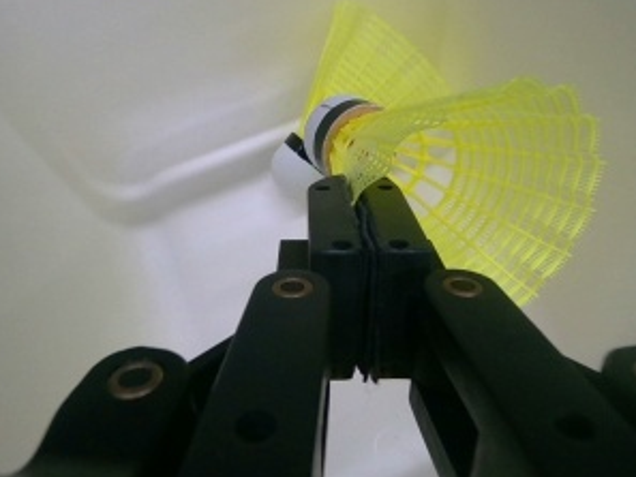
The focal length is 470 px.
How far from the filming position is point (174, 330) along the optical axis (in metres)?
0.215

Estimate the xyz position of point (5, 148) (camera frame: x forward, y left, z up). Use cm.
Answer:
(15.2, 10.3, 3.0)

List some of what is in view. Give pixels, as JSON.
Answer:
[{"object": "yellow shuttlecock", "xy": [461, 178]}]

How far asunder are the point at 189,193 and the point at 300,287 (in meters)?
0.161

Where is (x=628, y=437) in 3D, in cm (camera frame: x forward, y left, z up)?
(5.0, -3.3, -2.1)

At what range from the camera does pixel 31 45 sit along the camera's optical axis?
151 millimetres

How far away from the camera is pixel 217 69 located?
0.208 meters

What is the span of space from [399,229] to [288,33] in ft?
0.472

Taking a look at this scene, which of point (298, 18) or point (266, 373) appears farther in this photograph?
point (298, 18)

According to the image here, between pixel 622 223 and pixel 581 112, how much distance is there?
3.6 centimetres

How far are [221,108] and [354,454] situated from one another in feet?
0.568

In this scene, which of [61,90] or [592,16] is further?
[61,90]

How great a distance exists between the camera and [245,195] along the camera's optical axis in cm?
22.8

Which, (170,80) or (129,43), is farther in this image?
(170,80)

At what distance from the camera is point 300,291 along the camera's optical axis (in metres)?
0.079

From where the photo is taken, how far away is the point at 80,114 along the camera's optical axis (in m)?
0.187

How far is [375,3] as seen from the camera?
19.3 cm

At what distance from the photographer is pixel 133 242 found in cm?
22.0
